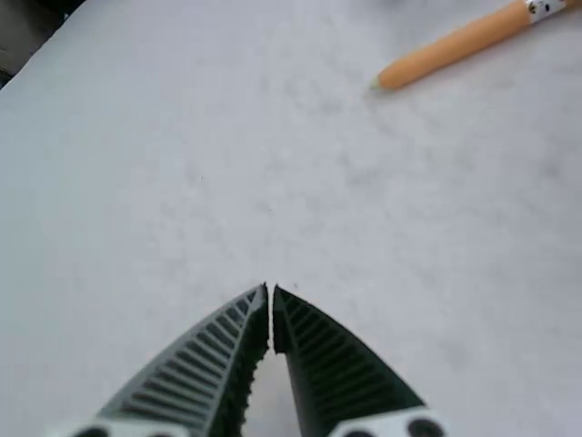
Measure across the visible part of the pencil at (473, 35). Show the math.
True size: about 1.2 cm
Edge pixels: (468, 24), (481, 50)
Size in pixels = sqrt((481 - 468)^2 + (50 - 24)^2) = 29 px
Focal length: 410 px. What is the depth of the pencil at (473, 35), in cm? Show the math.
Depth = focal length * true size / size in pixels = 410 * 1.2 / 29 = 17.0 cm
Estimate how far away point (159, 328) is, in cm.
21.1
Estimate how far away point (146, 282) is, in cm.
22.9
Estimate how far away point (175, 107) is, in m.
0.278
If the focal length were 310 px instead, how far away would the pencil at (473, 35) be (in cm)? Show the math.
Depth = focal length * true size / size in pixels = 310 * 1.2 / 29 = 12.8 cm
